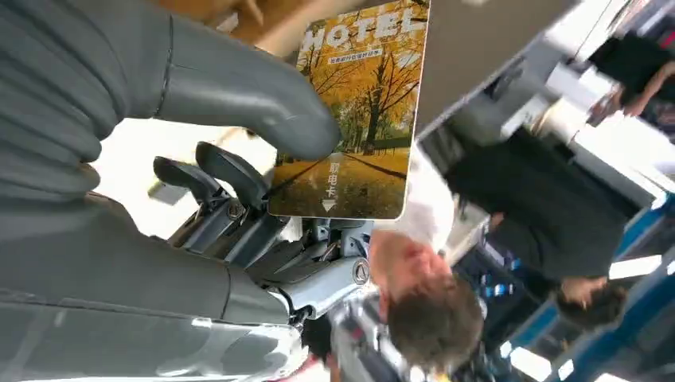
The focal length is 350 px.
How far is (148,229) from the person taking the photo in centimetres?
53.3

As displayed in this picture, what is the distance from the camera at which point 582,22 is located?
514mm

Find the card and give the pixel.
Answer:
(353,111)

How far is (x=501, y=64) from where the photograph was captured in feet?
1.150
